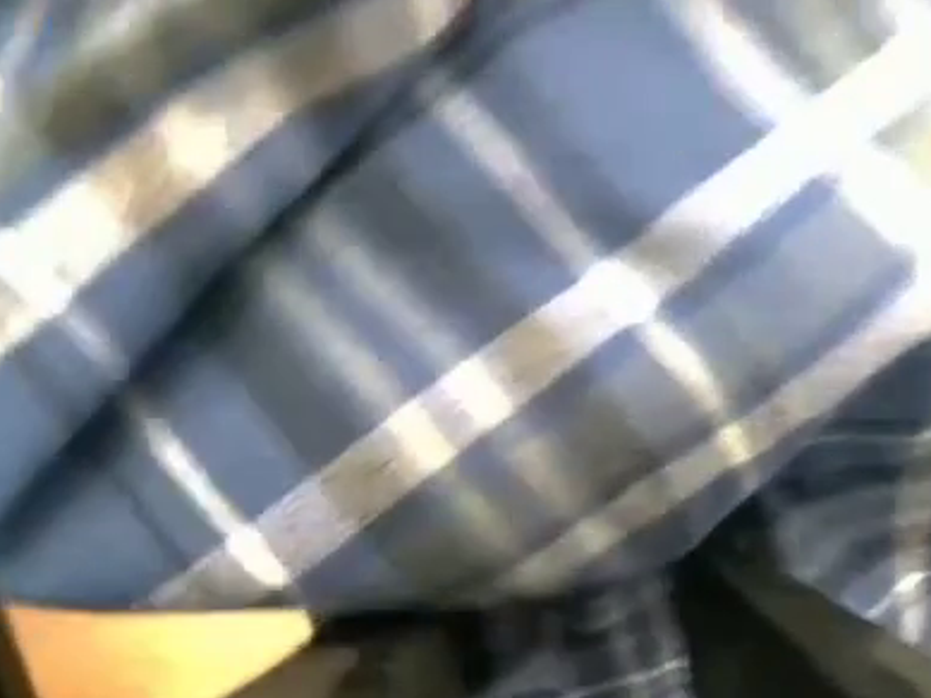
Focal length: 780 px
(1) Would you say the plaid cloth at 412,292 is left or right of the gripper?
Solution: left
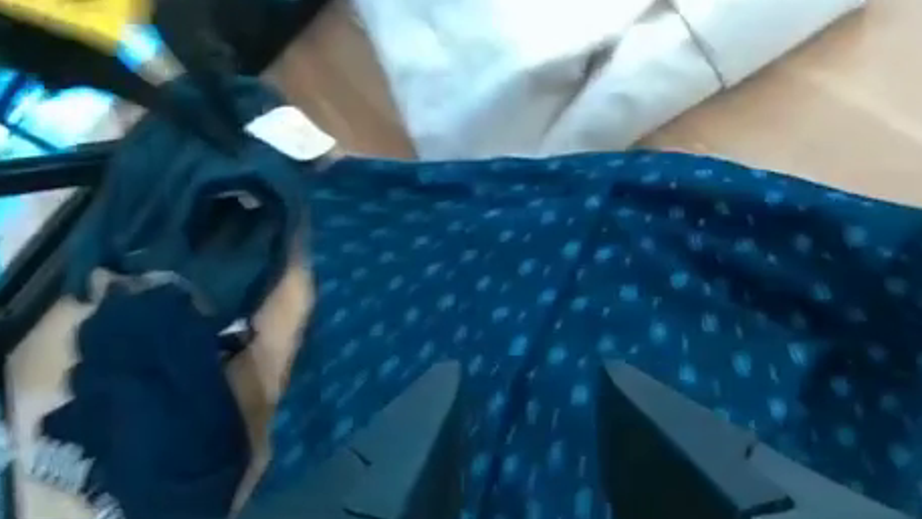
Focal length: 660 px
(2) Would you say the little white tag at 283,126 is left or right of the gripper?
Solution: left
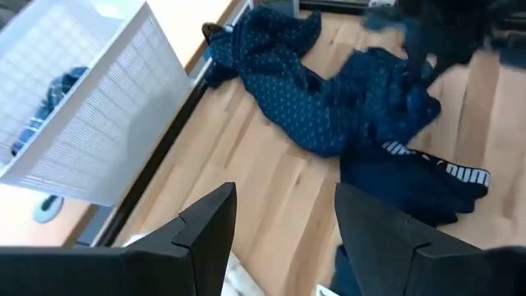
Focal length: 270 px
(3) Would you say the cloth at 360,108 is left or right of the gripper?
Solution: right
